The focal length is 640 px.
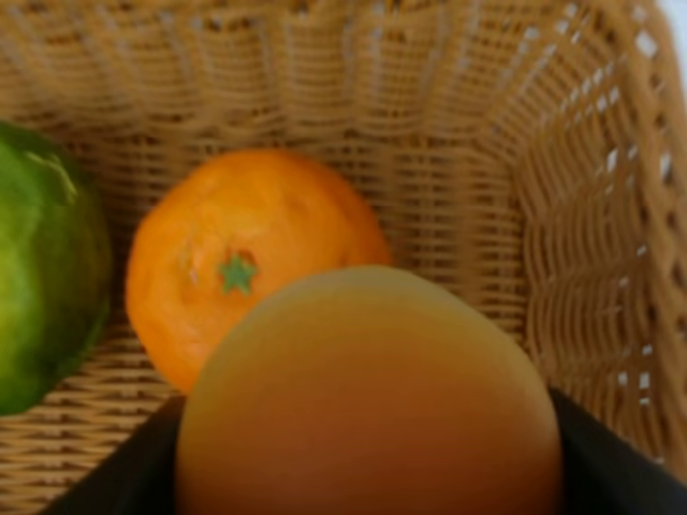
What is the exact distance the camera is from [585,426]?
112 millimetres

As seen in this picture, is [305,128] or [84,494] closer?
[84,494]

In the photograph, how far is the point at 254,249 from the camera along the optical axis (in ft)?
0.549

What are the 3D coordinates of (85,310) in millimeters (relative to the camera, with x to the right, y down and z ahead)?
(-71, 13, 182)

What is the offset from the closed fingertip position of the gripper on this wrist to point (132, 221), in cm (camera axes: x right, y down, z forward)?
(-7.4, -4.4, 9.6)

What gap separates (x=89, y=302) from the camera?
0.602 ft

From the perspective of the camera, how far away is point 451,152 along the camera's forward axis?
0.222 meters

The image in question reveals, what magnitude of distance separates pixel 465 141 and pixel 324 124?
1.90 inches

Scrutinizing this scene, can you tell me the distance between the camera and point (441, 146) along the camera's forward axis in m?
0.222

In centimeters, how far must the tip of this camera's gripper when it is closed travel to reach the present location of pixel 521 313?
11.2

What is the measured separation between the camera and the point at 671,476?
0.092 meters

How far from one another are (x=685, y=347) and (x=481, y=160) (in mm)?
92

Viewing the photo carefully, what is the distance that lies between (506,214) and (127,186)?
0.420 feet

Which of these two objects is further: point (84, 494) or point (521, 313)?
point (521, 313)

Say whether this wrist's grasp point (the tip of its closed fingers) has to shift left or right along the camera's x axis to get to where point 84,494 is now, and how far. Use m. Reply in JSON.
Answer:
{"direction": "left", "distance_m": 0.043}

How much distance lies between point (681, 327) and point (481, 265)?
70 millimetres

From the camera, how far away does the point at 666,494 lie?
0.093m

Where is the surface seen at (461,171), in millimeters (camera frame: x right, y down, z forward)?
(41, -31, 222)

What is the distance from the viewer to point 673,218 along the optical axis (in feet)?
0.533

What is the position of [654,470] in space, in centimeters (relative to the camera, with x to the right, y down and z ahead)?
(4.7, 3.1, 9.7)

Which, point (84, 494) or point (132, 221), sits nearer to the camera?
point (84, 494)

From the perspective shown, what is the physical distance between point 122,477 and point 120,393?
0.115 m

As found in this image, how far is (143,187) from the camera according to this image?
0.714 ft
